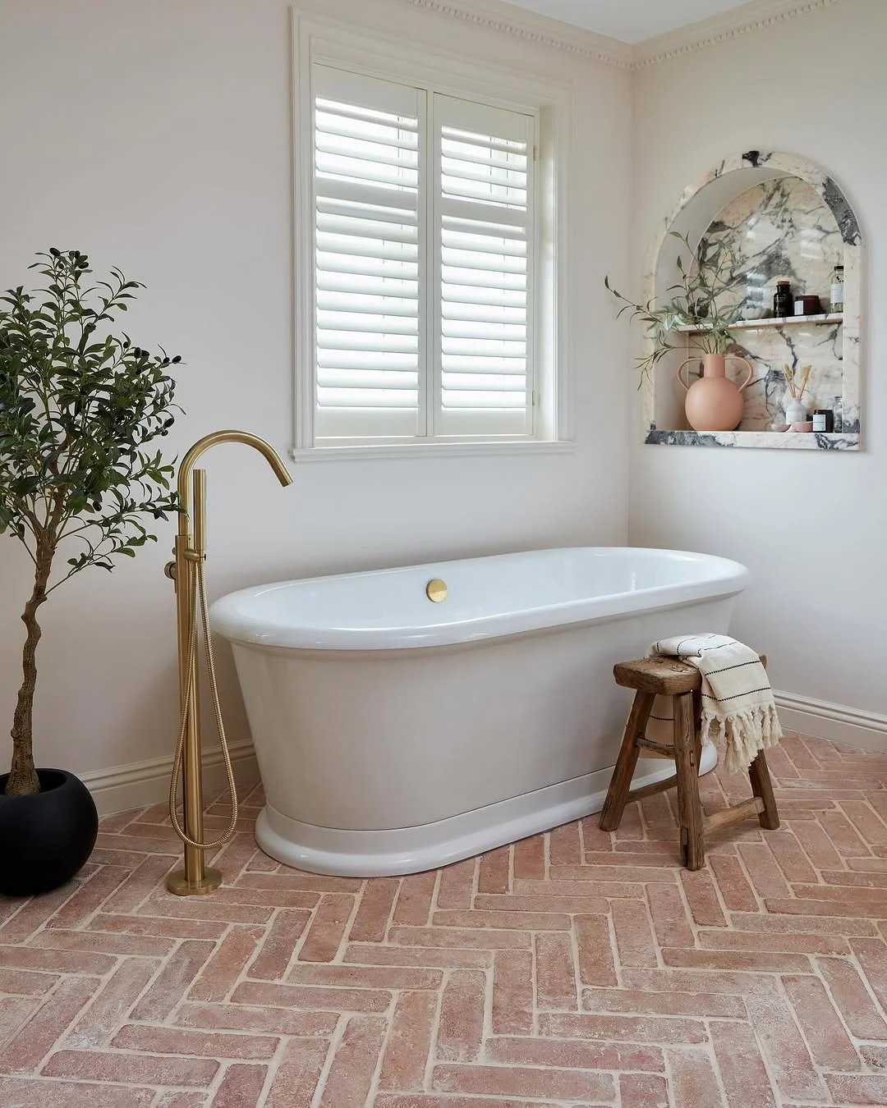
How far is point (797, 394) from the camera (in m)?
4.16
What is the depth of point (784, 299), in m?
4.16
